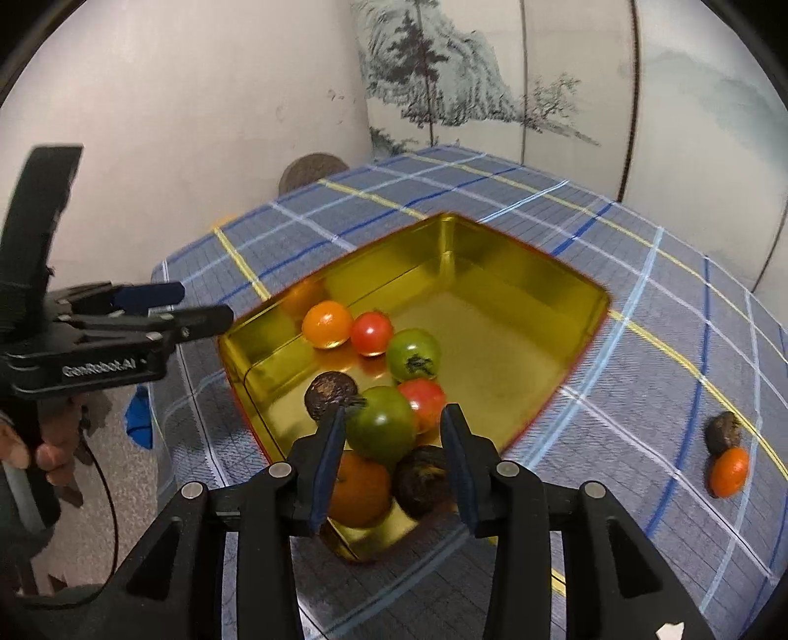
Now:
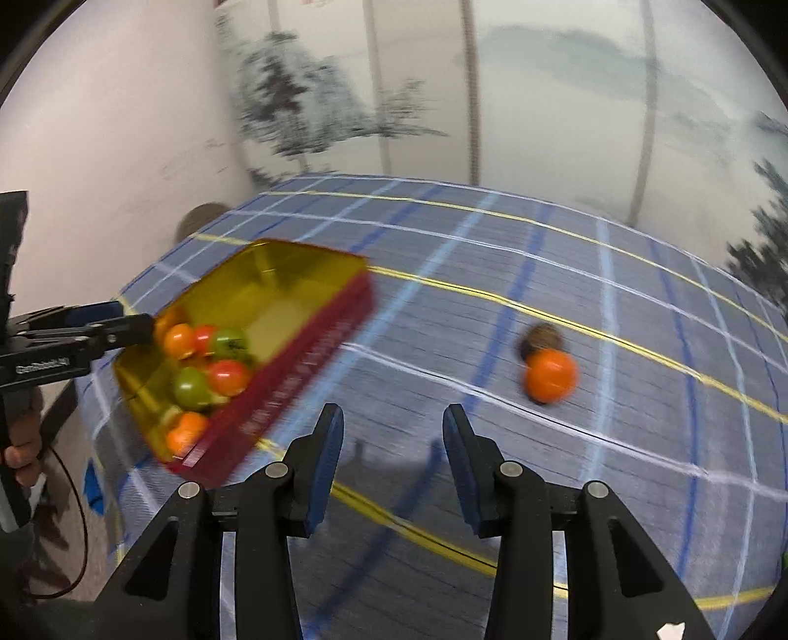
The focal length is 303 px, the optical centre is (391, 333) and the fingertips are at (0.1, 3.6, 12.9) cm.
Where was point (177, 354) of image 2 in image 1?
[317, 340]
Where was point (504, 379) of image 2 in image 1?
[695, 465]
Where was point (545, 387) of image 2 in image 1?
[728, 486]
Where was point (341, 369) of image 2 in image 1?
[558, 422]
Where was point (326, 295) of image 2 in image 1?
[518, 305]
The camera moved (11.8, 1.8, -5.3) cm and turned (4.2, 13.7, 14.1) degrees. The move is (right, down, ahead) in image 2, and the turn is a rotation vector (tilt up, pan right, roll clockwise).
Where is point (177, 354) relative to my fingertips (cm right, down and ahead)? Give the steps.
Same point in image 1: (317, 340)
Lens distortion: too large to triangulate
Depth ≈ 24.8 cm
Right of the camera ≈ -21.5 cm
Down from the camera ≈ 2.0 cm
Offset = (right, down, depth) − fingertips = (-21.5, 2.0, 24.8) − (0.1, 3.6, 12.9) = (-21.6, -1.6, 11.9) cm
Between the fingers? no
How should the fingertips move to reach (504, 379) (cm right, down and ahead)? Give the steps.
Same point in image 1: (695, 465)
Lens distortion: too large to triangulate
Depth ≈ 21.7 cm
Right of the camera ≈ 8.6 cm
Down from the camera ≈ 3.4 cm
Offset = (right, down, depth) − fingertips = (8.6, 3.4, 21.7) − (0.1, 3.6, 12.9) = (8.5, -0.2, 8.8) cm
Between the fingers? no
